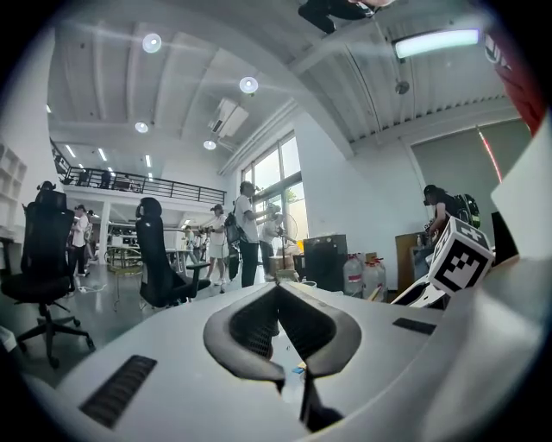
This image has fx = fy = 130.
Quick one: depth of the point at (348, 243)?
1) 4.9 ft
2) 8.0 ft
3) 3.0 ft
2
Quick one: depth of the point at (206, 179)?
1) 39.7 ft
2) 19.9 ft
2
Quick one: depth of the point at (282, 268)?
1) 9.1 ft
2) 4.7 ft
1
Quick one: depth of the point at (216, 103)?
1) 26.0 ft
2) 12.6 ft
2
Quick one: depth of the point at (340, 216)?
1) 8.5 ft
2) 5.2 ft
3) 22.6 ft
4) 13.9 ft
1
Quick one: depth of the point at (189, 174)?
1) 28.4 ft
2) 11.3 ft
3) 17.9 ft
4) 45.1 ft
3
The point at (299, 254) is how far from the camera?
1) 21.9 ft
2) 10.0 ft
2
